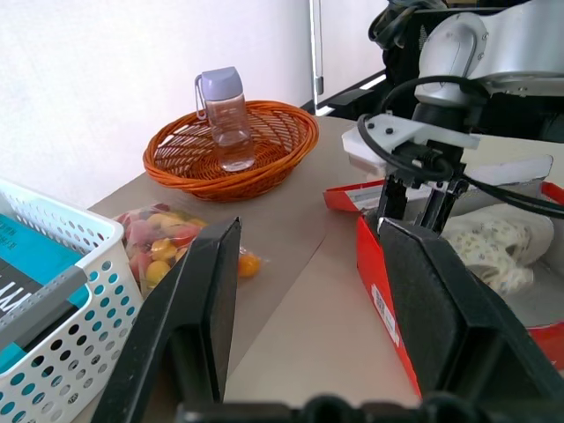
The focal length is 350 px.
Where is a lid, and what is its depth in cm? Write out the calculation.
Location: (222, 84)
Edges: (202, 88), (240, 80)
Span in the image = √((240 - 202)² + (88 - 80)²) = 39 px
Actual span ≈ 4.8 cm
Distance from the camera = focal length · actual span / span in the image = 350 · 4.8 / 39 = 43.1 cm
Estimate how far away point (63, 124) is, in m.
0.67
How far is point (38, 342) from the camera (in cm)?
19.2
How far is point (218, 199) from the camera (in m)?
0.48
